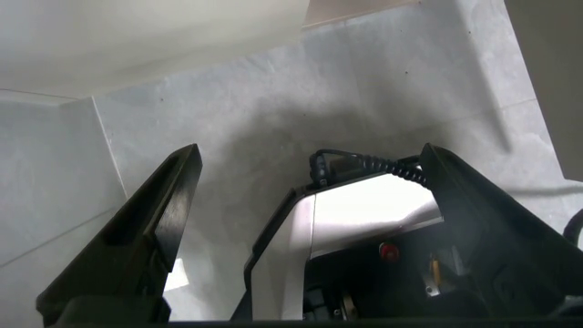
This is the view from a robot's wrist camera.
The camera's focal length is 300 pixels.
quick q: point [263, 220] farther from cam than point [14, 267]?
[A] Yes
[B] No
A

What's the distance to point [214, 170] from the camera position?
[A] 66.2 cm
[B] 36.2 cm
A

the depth at point [478, 28]?
[A] 64.4 cm
[B] 103.5 cm
A

Checking: how far is point [415, 118] from my camera right now?
[A] 25.9 cm
[B] 41.7 cm
[C] 16.1 cm
[D] 67.2 cm
D

Check: point [561, 198] nearer than 33 cm to camera?
[A] Yes
[B] No
B

Looking at this photo, what's the depth of point [226, 291]?
[A] 72.5 cm
[B] 33.6 cm
[C] 49.4 cm
A

Next, the distance between point [478, 28] and point [415, 118].
[A] 11.4 cm
[B] 23.6 cm
[C] 5.5 cm
B

